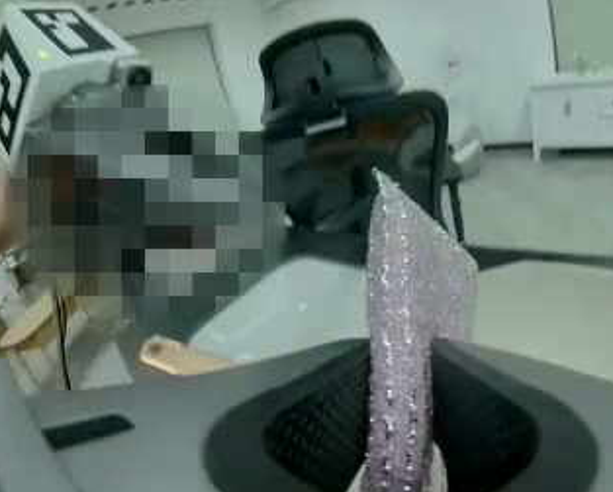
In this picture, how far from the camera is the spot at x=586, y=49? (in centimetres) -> 154.4 centimetres.
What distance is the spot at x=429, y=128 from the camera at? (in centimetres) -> 59.4 centimetres.
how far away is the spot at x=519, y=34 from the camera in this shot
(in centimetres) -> 188.6 centimetres.
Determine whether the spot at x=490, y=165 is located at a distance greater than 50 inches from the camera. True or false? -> True.
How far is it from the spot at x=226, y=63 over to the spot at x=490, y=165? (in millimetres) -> 3825 millimetres.
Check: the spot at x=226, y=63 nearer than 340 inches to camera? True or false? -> True.
